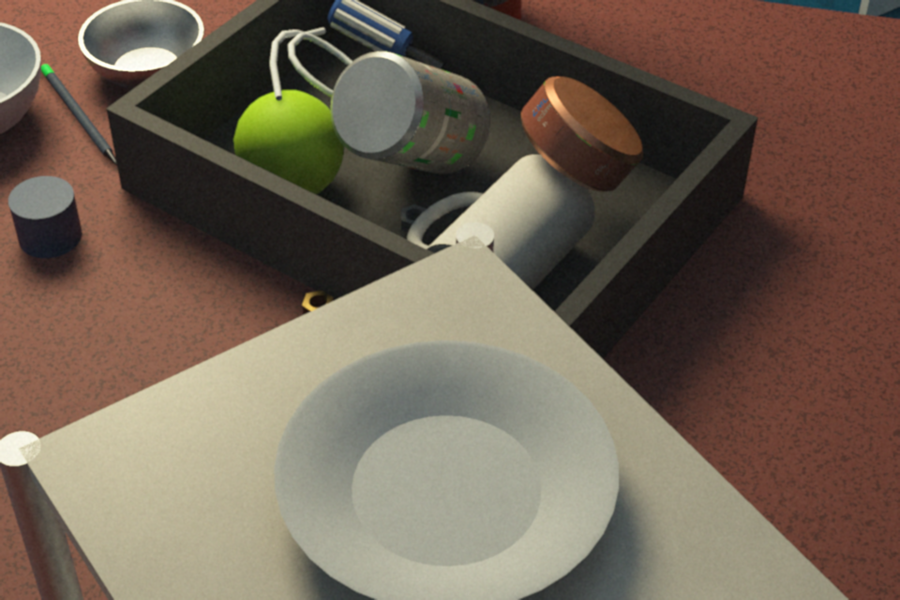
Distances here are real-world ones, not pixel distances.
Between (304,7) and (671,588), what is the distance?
0.71m

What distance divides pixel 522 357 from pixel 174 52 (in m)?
0.65

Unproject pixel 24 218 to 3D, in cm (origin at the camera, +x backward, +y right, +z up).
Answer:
(-108.5, -29.4, 5.6)

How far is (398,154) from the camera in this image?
3.531 ft

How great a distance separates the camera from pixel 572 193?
1066 mm

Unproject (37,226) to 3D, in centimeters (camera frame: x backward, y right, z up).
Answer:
(-108.8, -28.6, 5.1)

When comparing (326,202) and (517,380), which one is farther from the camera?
(326,202)

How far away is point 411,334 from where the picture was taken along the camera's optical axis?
0.76 metres

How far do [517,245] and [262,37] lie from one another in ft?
1.01

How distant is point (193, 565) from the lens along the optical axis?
2.175ft

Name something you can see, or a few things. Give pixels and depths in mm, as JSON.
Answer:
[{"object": "bowl", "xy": [138, 38], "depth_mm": 1280}, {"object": "cylinder", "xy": [45, 217], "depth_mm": 1085}]

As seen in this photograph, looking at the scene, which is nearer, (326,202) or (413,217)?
(326,202)

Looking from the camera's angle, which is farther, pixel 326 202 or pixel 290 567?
pixel 326 202

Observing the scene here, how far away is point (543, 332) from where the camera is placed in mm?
760

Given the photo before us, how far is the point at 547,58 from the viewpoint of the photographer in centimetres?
117.6

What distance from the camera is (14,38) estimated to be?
1.22 meters

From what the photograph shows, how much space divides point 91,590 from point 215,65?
1.416 feet

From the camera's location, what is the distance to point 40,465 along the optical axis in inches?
27.57
